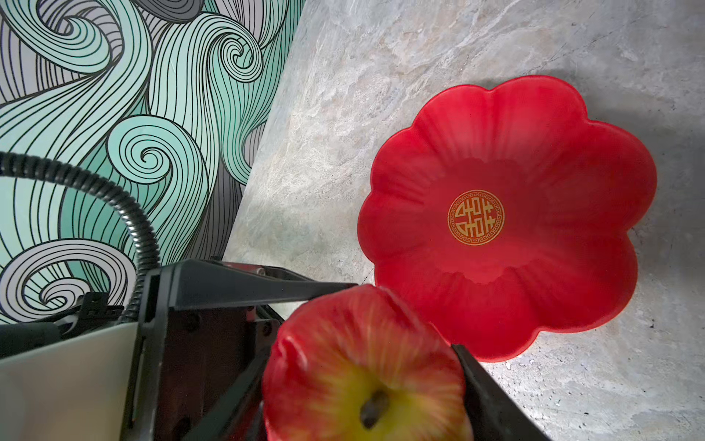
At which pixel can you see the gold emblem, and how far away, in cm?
[476,218], 28.0 cm

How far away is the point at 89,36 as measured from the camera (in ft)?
1.423

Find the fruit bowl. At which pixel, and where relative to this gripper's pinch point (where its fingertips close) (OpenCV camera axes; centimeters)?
(595, 183), offset (19.4, -7.7, 11.1)

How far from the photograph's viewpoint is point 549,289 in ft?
0.699

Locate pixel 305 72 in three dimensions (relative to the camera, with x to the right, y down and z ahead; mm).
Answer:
(-131, -310, 568)

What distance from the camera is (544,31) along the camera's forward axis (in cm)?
27.9

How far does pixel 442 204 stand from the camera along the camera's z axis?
1.006ft

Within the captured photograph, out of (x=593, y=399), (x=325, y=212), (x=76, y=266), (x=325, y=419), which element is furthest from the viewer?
(x=76, y=266)

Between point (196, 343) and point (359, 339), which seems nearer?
point (359, 339)

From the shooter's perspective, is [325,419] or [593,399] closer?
[325,419]

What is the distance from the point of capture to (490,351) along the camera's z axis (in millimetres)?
207

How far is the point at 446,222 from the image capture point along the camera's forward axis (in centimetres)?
29.9

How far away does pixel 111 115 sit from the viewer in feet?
1.562

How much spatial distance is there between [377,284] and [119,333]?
0.215 m

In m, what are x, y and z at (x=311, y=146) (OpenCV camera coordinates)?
(-0.102, -0.133, 0.498)

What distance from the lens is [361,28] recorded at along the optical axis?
477 mm

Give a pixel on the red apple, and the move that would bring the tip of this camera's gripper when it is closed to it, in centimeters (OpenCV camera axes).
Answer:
(362, 366), offset (0.1, -1.1, -2.4)

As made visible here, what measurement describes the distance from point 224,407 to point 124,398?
0.269ft

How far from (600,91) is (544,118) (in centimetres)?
6.7

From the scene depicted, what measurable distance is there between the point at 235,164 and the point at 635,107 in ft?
2.375
